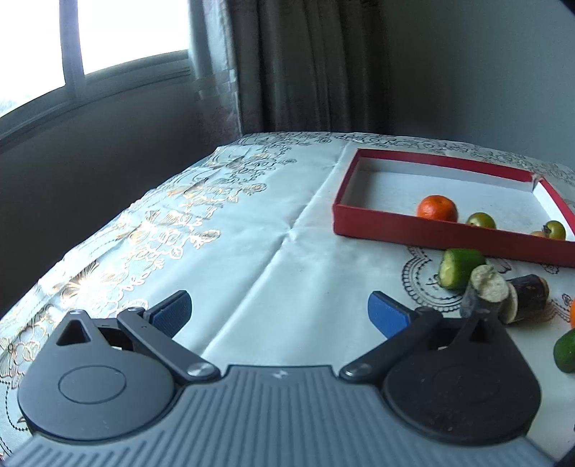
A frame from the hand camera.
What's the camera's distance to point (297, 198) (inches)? Roughly 13.4 in from the viewpoint.
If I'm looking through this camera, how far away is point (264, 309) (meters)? Approximately 0.196 m.
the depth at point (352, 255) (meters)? About 0.236 m from the camera.
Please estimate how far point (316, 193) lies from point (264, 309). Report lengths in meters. Roughly 0.191 m in a straight line.
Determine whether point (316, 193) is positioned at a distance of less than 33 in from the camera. yes
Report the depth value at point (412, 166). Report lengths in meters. I'd estimate 0.359 m.
